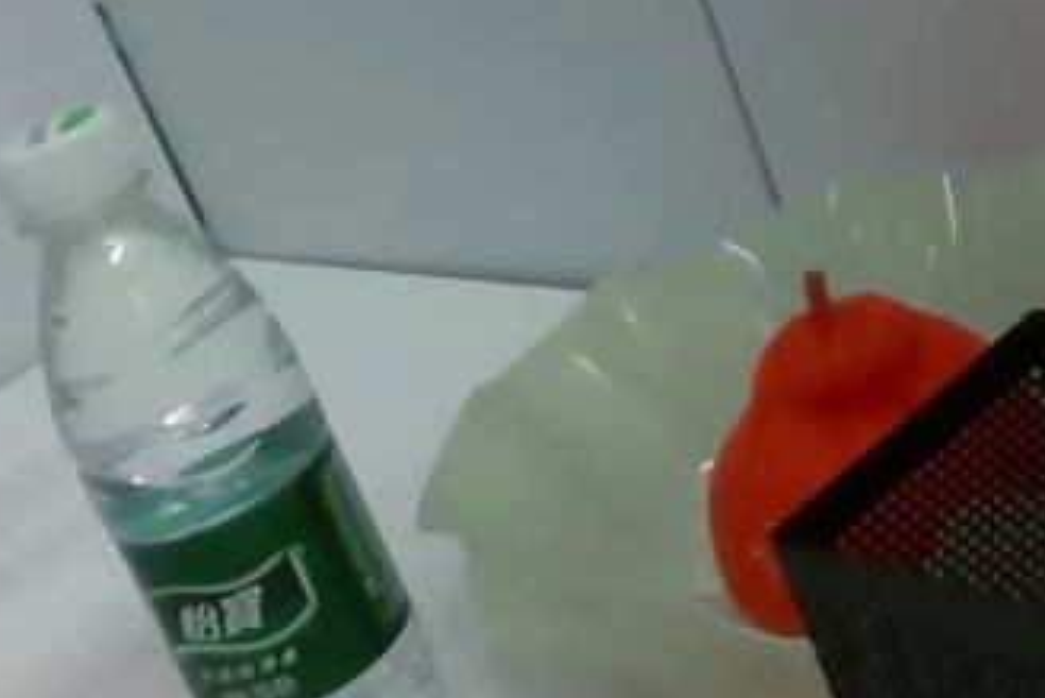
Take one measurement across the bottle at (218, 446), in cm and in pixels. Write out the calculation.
Real size ≈ 5.7 cm
Edge pixels: (97, 504), (315, 401)
Size in pixels = √((315 − 97)² + (504 − 401)²) = 241 px
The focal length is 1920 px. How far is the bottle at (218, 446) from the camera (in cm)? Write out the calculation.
Depth = focal length × real size ÷ size in pixels = 1920 × 5.7 ÷ 241 = 45.4 cm
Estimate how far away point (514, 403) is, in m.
0.530
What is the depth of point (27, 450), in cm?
81.2
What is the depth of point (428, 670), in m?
0.502
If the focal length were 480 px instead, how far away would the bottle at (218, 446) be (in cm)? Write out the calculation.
Depth = focal length × real size ÷ size in pixels = 480 × 5.7 ÷ 241 = 11.4 cm
